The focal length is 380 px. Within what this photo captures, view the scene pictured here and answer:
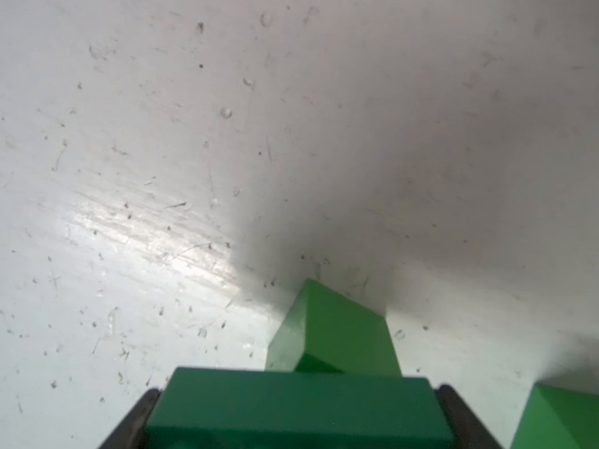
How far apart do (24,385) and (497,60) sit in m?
0.20

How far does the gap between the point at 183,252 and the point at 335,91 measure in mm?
71

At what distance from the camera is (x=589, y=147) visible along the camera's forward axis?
11.7cm

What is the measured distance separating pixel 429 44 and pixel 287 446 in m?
0.10

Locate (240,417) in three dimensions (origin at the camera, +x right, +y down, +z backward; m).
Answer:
(-0.011, 0.034, -0.077)

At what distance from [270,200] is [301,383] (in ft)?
0.19

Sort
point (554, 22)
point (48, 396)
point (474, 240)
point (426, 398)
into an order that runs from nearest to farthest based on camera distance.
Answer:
point (426, 398), point (554, 22), point (474, 240), point (48, 396)

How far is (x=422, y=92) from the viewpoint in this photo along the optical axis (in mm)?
114

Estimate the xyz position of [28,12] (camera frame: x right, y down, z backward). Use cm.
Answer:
(-8.0, -5.9, -10.8)

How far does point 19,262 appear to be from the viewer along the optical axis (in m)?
0.14

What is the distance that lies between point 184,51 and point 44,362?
120mm

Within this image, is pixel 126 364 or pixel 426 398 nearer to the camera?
pixel 426 398

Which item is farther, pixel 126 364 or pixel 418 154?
pixel 126 364

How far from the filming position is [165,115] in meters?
0.12

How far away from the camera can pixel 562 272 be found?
131 mm

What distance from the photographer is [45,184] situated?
0.12m

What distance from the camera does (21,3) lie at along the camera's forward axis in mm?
107

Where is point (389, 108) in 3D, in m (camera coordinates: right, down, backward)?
(0.028, -0.034, -0.115)

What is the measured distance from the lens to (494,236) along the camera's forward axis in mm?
128

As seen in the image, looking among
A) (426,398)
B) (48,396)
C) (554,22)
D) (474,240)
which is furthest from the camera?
(48,396)

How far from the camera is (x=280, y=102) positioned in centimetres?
11.5

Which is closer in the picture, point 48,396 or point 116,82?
point 116,82

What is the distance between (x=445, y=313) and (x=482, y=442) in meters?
0.06
